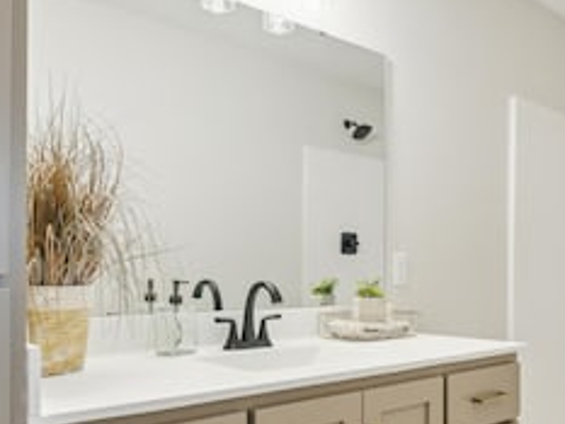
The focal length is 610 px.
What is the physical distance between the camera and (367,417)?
4.44 ft

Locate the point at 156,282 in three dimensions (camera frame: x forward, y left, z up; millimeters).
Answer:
(1656, 330, -198)

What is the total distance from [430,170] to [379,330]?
2.30 feet

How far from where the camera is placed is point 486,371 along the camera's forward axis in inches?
66.4

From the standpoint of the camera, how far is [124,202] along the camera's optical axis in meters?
1.62

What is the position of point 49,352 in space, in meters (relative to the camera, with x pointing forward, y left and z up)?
(1.31, 0.49, -0.31)

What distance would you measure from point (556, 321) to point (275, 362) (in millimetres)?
1713

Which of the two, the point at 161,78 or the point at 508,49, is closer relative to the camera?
the point at 161,78

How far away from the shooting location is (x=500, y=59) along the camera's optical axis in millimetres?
2641

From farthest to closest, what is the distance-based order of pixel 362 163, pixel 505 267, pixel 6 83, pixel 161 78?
pixel 505 267
pixel 362 163
pixel 161 78
pixel 6 83

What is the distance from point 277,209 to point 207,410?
0.90 metres

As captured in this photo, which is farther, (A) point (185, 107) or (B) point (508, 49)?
(B) point (508, 49)

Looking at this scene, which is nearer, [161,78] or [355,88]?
[161,78]

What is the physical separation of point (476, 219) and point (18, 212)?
1.91 metres

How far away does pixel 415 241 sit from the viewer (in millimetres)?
2213

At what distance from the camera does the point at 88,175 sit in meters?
1.54

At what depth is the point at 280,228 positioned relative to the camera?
1.92m

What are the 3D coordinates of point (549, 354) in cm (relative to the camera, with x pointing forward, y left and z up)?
(271, -125, -67)

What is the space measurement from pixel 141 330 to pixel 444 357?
0.80 m

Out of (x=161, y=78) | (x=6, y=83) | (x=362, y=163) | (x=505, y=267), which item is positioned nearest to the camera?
(x=6, y=83)

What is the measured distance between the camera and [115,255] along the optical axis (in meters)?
1.59

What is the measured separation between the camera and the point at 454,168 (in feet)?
7.81

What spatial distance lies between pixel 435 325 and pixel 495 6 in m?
1.40
